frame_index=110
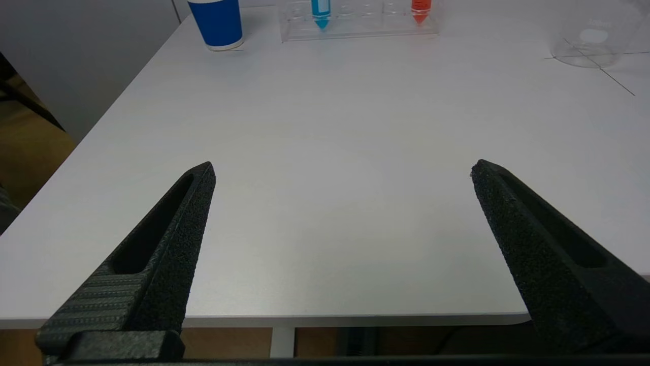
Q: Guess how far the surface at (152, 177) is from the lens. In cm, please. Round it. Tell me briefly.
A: Estimated at 32cm.
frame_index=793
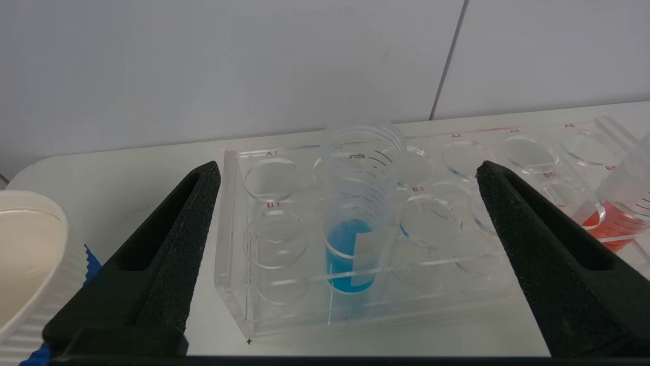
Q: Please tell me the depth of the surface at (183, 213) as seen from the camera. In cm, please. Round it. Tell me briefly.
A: The camera is 8cm from the surface at (183, 213).
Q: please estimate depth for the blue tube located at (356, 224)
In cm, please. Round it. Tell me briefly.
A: I'd estimate 15cm.
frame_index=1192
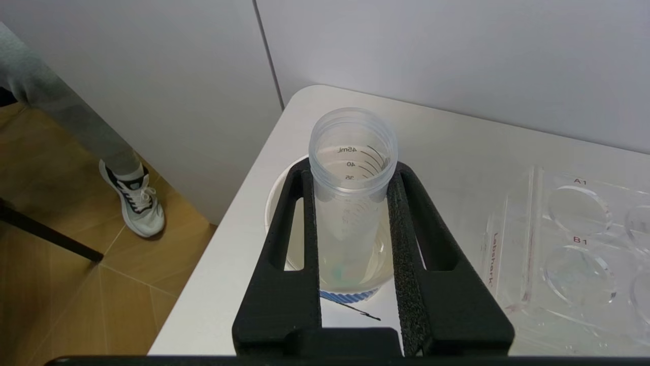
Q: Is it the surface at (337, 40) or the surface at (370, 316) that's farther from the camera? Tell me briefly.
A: The more distant is the surface at (337, 40).
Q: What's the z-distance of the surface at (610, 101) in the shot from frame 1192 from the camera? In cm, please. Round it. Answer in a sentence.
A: The camera is 25cm from the surface at (610, 101) in the shot from frame 1192.
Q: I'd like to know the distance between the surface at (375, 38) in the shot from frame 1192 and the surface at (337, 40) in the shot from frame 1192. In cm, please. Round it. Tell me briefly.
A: I'd say 4cm.
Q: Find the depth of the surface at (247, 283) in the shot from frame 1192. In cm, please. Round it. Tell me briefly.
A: Roughly 26cm from the viewpoint.
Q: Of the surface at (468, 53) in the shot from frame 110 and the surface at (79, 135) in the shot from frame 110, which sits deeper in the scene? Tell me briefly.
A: the surface at (79, 135) in the shot from frame 110
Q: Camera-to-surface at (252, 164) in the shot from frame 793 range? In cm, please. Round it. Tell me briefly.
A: 19cm or so.
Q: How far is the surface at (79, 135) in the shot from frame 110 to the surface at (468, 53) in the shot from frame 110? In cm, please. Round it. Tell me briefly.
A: About 103cm apart.
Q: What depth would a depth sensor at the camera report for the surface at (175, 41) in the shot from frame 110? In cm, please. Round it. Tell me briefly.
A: It's 54cm away.
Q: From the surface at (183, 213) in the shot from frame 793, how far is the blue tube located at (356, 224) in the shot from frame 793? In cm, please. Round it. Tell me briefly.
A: roughly 8cm
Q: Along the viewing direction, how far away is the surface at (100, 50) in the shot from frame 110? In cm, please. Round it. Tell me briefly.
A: It's about 74cm away.
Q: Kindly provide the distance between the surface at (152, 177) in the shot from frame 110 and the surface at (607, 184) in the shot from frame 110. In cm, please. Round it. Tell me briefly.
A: Around 41cm, point to point.
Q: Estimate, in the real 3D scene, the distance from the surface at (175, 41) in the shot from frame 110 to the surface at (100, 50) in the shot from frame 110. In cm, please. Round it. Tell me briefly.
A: Around 33cm.
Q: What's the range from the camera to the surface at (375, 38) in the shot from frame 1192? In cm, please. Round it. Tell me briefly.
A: 27cm, roughly.
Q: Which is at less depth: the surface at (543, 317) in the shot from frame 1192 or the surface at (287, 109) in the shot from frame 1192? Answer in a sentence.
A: The surface at (543, 317) in the shot from frame 1192 is the nearer one.
